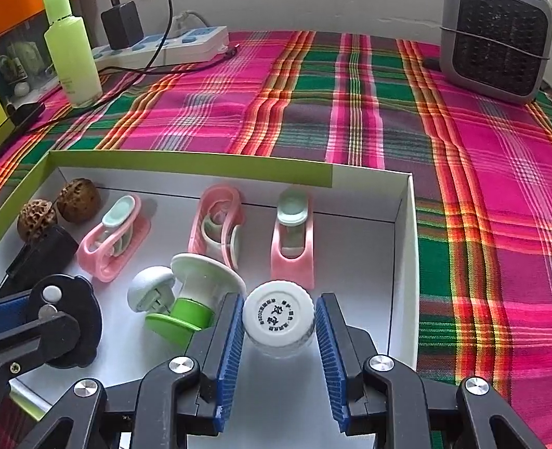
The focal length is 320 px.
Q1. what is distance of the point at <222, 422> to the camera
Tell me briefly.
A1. 6.9 centimeters, roughly.

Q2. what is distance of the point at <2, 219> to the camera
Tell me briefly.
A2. About 15.6 centimeters from the camera.

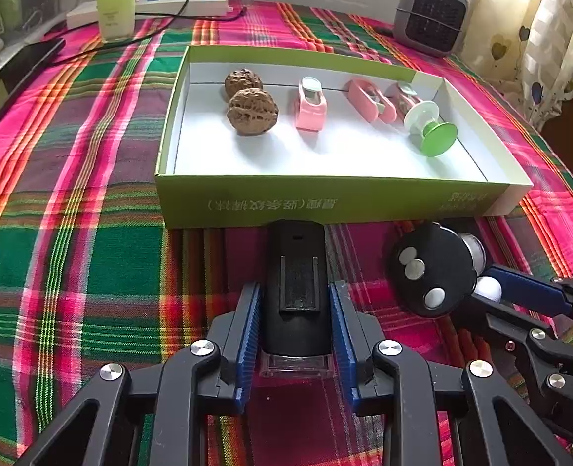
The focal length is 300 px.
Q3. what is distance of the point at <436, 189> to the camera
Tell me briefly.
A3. 14.8 centimeters, roughly.

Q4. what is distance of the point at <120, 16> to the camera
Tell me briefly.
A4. About 23.9 centimeters from the camera.

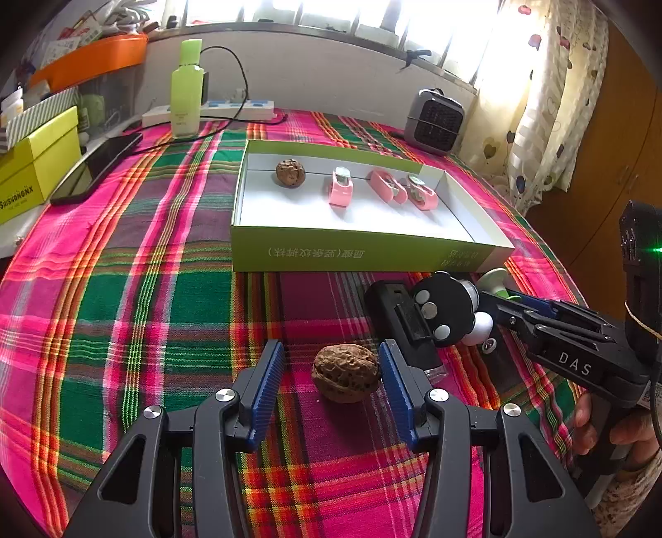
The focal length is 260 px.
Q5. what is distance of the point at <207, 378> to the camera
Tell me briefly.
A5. 10.9 centimeters, roughly.

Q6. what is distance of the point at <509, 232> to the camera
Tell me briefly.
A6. About 30.0 centimeters from the camera.

